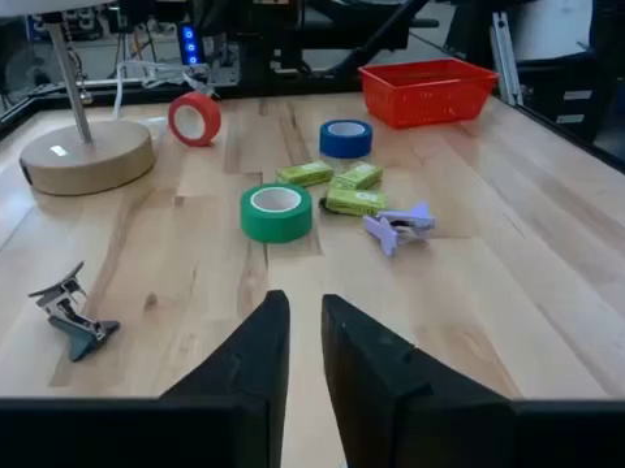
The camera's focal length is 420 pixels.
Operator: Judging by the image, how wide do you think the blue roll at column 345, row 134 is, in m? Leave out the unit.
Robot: 0.063
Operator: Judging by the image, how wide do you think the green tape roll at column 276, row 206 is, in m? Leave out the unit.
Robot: 0.066
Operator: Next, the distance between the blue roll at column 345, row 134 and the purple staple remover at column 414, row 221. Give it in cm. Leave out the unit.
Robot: 20.2
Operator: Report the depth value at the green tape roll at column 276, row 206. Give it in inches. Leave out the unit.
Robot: 16.4
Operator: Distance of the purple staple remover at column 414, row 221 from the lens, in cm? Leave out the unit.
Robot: 38.1
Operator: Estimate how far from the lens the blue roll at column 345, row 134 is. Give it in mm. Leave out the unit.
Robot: 541
